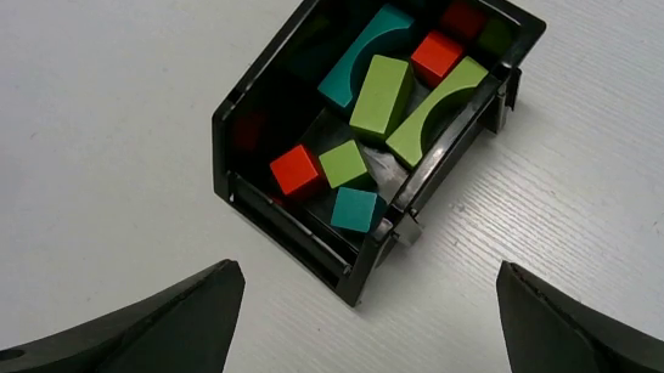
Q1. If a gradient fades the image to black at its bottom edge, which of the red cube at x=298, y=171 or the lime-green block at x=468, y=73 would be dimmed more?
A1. the red cube

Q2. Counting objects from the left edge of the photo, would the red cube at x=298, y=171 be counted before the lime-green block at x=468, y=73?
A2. yes

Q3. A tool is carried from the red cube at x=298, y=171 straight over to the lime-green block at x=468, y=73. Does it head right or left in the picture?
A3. right

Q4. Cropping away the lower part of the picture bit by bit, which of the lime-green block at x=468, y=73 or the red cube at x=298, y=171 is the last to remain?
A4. the lime-green block

